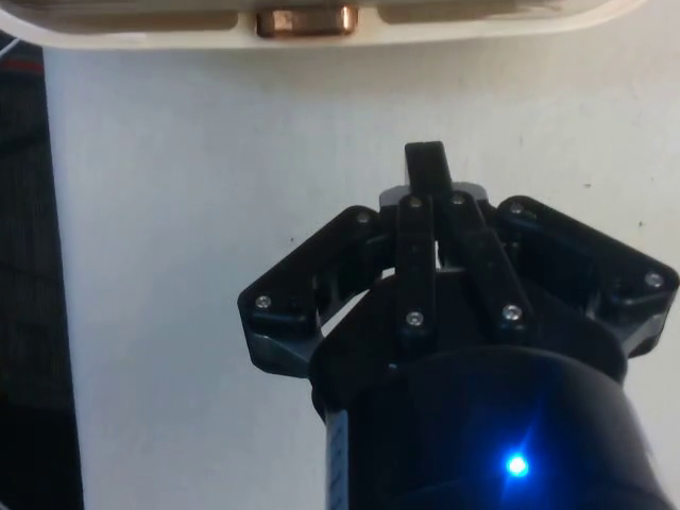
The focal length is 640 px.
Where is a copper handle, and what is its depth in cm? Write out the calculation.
Position in the image: (308, 20)
Endpoints: (256, 25), (357, 20)
Size in pixels = √((357 − 256)² + (25 − 20)²) = 101 px
Actual size ≈ 4.4 cm
Distance from the camera = focal length × actual size / size in pixels = 640 × 4.4 / 101 = 27.9 cm
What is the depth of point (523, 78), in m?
0.418
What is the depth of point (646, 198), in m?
0.439
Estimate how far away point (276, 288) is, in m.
0.167
